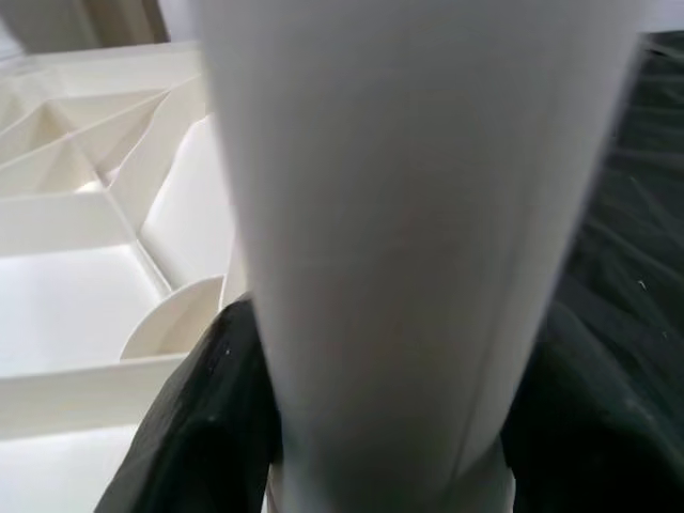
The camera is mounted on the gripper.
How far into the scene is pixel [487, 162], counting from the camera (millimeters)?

Approximately 60 mm.

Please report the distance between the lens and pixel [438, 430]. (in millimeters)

Roughly 56 mm from the viewpoint.

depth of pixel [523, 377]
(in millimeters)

Looks like 60 mm.

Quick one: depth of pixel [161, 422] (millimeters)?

It's roughly 58 mm from the lens.

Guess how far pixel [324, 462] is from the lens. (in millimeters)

I'd estimate 63 mm.

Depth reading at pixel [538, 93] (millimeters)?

That's 69 mm.

